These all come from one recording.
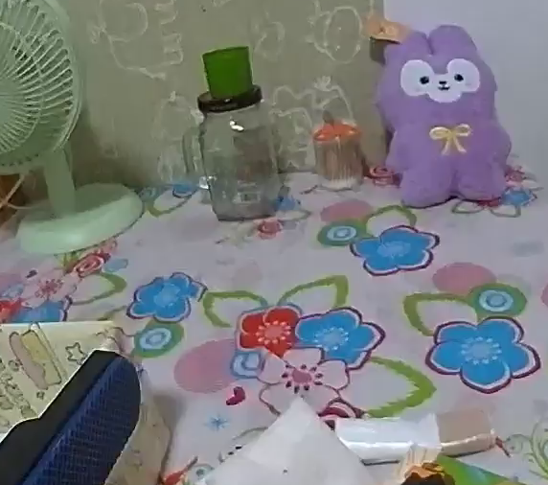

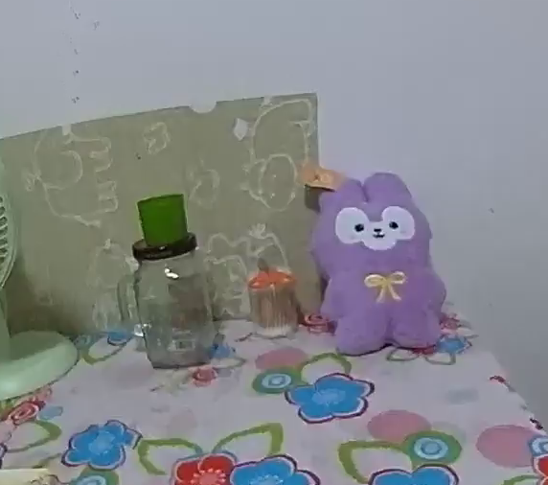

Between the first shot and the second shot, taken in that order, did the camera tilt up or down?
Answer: Up
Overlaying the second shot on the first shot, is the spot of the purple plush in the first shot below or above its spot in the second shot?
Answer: Above
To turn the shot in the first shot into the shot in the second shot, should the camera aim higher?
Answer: Yes
